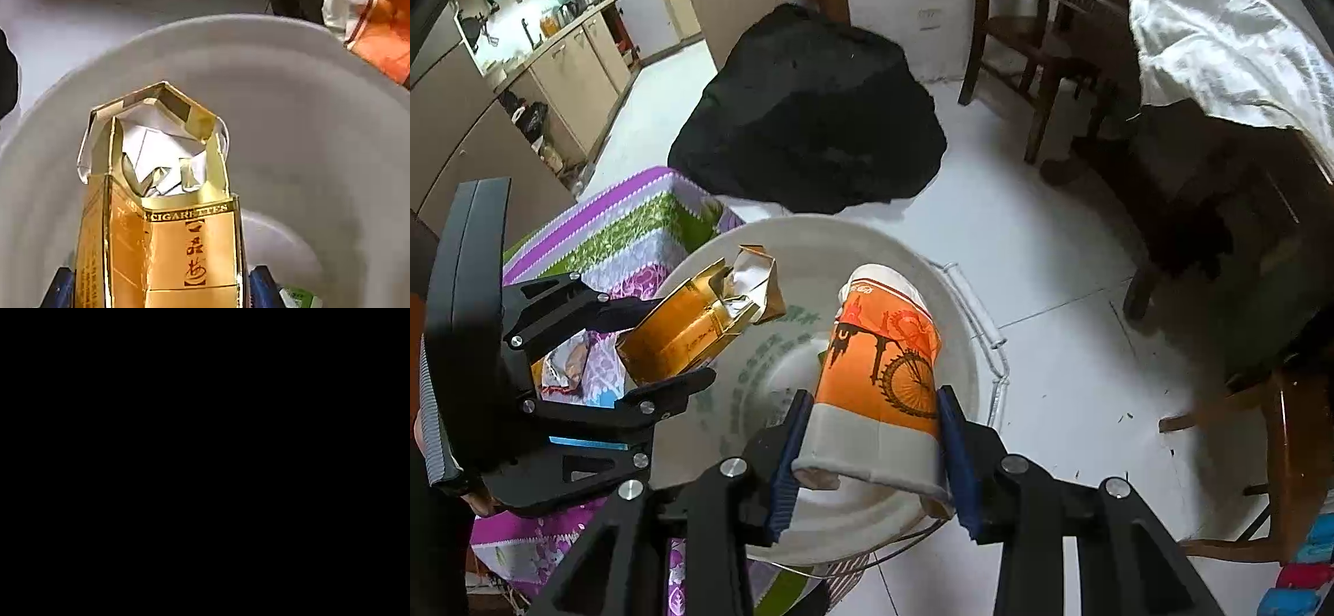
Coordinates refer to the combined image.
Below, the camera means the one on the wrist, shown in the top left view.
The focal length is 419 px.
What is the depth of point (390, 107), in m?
0.20
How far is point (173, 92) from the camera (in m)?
0.13
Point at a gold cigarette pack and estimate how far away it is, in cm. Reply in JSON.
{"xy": [165, 291], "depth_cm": 10.8}
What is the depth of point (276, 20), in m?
0.20
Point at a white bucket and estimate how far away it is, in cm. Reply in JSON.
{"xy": [403, 194], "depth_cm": 22.0}
